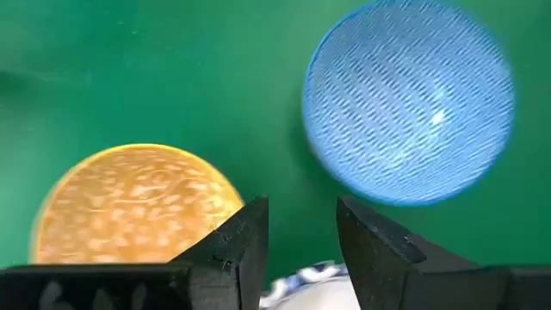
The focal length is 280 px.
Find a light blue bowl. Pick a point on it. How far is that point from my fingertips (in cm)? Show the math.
Where the fingertips would meet: at (303, 206), depth ≈ 11.0 cm
Light blue bowl: at (408, 111), depth ≈ 19.2 cm
Forward = object depth - fingertip depth = 19.2 - 11.0 = 8.2 cm
Right of the fingertips ≈ 8.0 cm
Down from the fingertips ≈ -5.1 cm
Total distance = √(forward² + right² + down²) = √(8.2² + 8.0² + (-5.1)²) = 12.5 cm
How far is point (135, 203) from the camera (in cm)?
17.7
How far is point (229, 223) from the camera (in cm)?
7.9
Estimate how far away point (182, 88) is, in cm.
21.4
